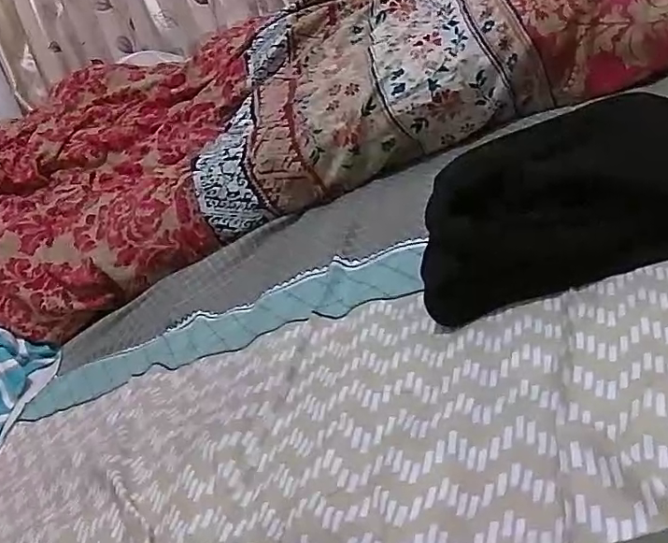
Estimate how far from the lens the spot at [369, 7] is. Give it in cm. roughly 97.4cm
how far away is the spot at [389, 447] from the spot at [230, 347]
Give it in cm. roughly 26.7cm
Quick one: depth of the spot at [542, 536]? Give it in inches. roughly 10.7in
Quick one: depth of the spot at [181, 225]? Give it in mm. roughly 847mm
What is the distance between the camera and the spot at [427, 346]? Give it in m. roughly 0.465m
